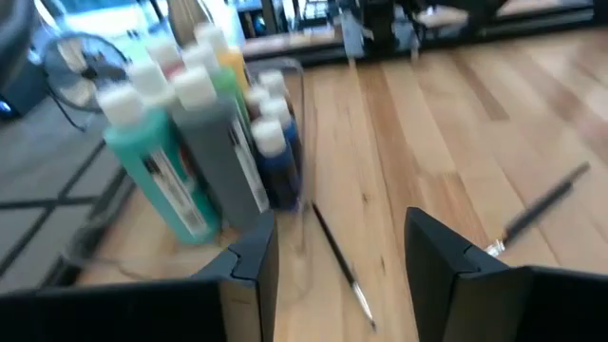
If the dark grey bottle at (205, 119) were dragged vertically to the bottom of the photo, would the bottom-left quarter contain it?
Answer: yes
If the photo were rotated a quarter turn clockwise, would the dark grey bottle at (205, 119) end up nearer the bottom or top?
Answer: top
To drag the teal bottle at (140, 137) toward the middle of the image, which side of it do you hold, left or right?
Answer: right
